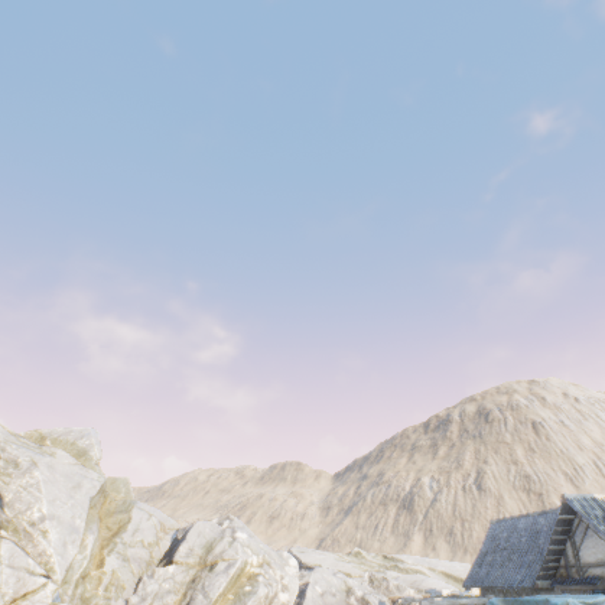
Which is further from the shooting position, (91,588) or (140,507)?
(140,507)

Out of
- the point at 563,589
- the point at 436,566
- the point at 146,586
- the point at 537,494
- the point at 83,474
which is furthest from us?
the point at 537,494

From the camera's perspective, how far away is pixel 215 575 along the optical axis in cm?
2191

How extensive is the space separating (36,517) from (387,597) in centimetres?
2010

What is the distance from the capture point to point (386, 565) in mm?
36343

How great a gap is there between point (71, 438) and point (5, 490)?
5.85m

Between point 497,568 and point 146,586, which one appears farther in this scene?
point 146,586

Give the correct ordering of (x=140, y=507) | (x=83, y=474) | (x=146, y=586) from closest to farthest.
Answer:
(x=146, y=586), (x=83, y=474), (x=140, y=507)

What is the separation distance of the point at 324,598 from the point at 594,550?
14548mm

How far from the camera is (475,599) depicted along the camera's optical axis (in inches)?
721

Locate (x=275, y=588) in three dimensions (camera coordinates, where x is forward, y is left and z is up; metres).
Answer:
(22.64, 1.33, -14.74)

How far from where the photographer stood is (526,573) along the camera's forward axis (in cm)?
1812

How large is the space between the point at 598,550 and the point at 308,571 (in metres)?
16.2

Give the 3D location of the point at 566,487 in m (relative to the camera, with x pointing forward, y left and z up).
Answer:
(71.82, -44.21, -31.07)

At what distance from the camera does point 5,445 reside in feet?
76.3

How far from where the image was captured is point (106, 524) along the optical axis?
971 inches

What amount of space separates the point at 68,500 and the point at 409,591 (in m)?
20.3

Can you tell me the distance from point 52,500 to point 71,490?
1.58m

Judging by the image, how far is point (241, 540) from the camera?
81.8 feet

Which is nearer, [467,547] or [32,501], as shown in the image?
[32,501]

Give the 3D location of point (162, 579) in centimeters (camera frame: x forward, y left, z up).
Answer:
(2201, 675, -1365)

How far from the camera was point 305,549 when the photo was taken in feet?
123

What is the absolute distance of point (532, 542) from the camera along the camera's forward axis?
19504 millimetres
